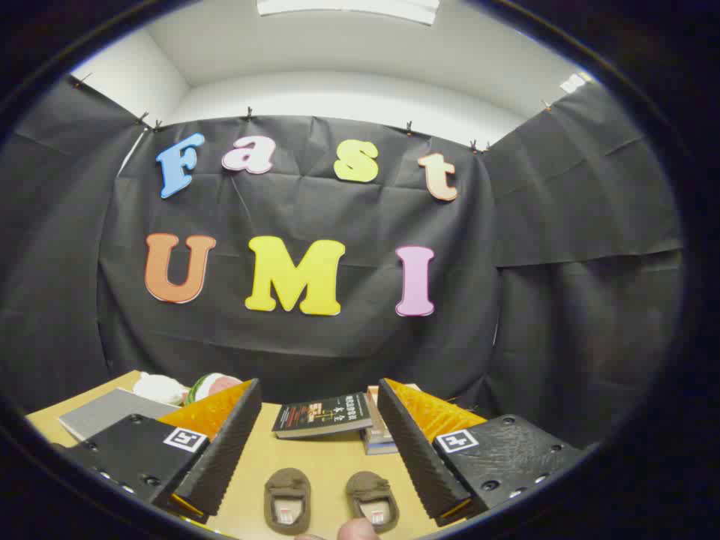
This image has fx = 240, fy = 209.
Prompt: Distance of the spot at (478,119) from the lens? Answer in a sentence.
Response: The spot at (478,119) sits 46.2 in from the camera.

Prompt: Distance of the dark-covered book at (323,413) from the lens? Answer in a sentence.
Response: The dark-covered book at (323,413) sits 21.4 in from the camera.

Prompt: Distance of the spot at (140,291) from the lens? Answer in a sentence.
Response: The spot at (140,291) sits 27.5 in from the camera.

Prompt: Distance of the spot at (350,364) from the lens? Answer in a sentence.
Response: The spot at (350,364) sits 33.4 in from the camera.

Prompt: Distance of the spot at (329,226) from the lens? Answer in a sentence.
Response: The spot at (329,226) sits 35.8 in from the camera.

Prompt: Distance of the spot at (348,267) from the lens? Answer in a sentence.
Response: The spot at (348,267) sits 35.7 in from the camera.

